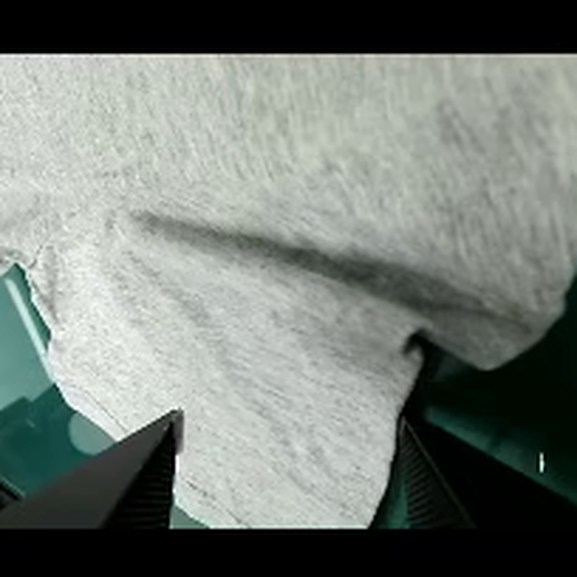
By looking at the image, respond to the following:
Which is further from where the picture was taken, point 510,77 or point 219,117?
point 219,117

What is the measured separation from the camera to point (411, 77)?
0.117 meters

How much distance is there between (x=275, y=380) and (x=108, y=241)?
7.4cm

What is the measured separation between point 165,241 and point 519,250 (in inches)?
4.11

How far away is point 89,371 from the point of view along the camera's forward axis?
0.275 metres

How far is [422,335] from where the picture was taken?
0.143 meters

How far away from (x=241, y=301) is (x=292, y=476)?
0.065 meters

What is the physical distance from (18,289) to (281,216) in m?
0.184

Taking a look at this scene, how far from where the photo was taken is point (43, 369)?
31.5 cm

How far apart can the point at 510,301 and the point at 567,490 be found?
0.044 metres

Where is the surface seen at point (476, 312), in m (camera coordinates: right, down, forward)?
(0.037, 0.005, 0.131)

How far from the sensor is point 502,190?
0.380 feet

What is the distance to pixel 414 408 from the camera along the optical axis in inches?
6.11

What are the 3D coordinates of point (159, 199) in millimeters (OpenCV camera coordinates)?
(-36, -25, 183)

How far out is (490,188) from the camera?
0.383 feet

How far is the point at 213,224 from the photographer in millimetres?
174

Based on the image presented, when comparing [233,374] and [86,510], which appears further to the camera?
[233,374]

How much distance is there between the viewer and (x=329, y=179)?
0.139 metres

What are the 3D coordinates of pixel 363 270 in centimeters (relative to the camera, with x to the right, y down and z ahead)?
(1.7, -0.4, 14.8)

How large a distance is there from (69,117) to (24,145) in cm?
3.7
